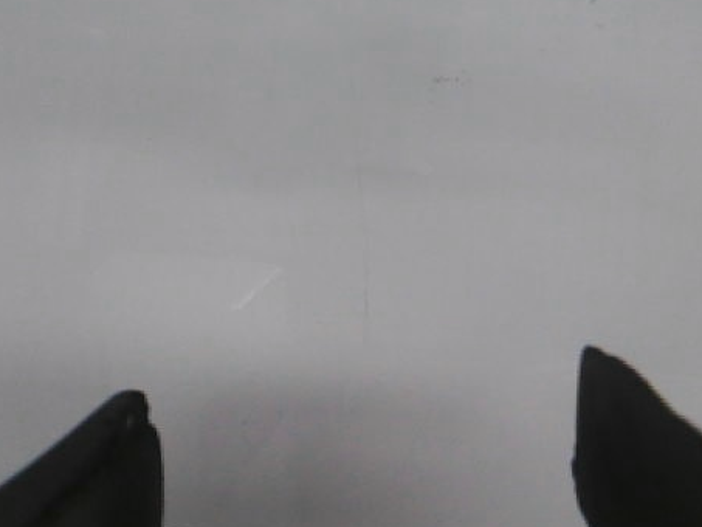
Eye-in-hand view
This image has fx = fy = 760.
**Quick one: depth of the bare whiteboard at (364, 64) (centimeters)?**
26.4 cm

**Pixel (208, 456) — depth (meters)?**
0.365 m

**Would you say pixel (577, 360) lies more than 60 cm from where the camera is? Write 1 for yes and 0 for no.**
0

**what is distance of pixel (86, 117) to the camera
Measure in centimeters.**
28.0 cm

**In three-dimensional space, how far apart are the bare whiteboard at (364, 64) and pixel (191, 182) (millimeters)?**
81 mm

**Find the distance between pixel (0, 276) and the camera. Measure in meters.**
0.319 m

